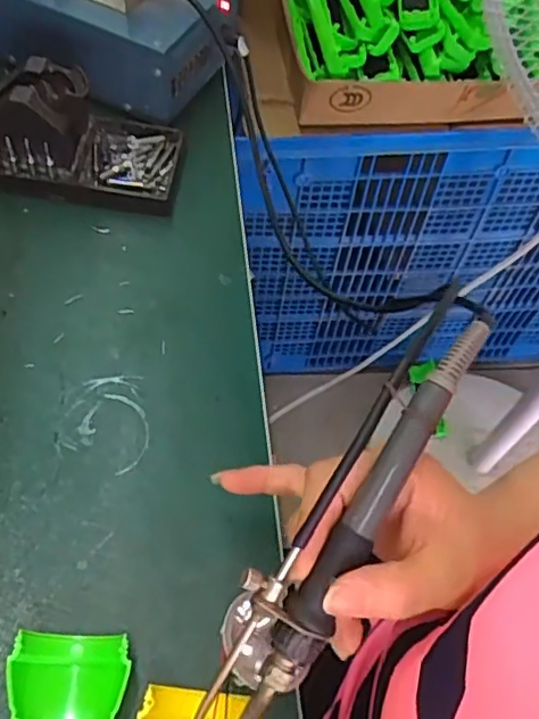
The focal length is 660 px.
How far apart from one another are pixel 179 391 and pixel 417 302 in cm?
77.6

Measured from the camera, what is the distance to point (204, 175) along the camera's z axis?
19.24 inches

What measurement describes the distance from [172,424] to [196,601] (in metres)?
0.099

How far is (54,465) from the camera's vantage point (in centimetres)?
35.4

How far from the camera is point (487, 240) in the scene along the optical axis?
0.996 metres

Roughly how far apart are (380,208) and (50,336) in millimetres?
607

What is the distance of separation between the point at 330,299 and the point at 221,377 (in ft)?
2.267

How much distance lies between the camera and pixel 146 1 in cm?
46.0

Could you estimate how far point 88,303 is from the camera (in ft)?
1.350

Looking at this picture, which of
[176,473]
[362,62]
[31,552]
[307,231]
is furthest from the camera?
[307,231]

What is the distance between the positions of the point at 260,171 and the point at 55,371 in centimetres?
50.9

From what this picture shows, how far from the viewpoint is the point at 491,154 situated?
84.7 centimetres

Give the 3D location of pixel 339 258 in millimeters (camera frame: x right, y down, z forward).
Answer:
(102, -148, 982)

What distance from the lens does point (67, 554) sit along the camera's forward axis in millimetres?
331

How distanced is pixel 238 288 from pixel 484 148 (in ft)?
1.783

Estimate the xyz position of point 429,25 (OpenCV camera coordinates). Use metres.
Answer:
(0.174, -0.366, 0.739)

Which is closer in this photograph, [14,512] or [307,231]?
[14,512]

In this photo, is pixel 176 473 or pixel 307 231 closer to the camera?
pixel 176 473

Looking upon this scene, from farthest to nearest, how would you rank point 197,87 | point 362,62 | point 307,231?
1. point 307,231
2. point 362,62
3. point 197,87

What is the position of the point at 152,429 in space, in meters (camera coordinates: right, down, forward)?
(-0.068, 0.041, 0.374)

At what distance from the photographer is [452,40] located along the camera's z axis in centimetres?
74.8

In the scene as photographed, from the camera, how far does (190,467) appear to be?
1.209 feet

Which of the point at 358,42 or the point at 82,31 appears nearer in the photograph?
the point at 82,31
